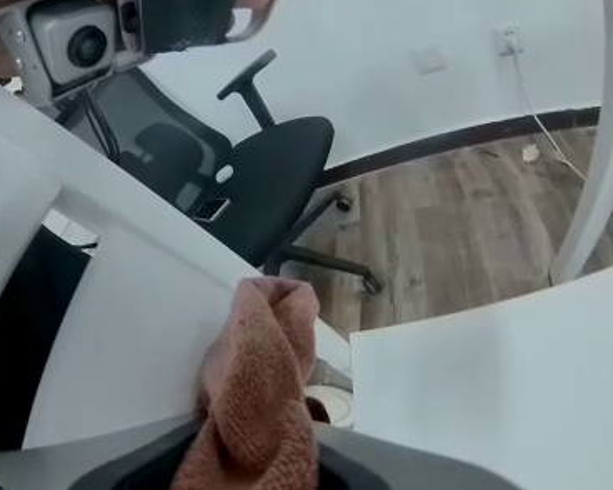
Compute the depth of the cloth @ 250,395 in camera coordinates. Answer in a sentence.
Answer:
It's 7.6 cm away.
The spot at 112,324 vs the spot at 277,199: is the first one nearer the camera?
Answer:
Yes.
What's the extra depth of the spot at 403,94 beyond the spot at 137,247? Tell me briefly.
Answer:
77.9 cm.
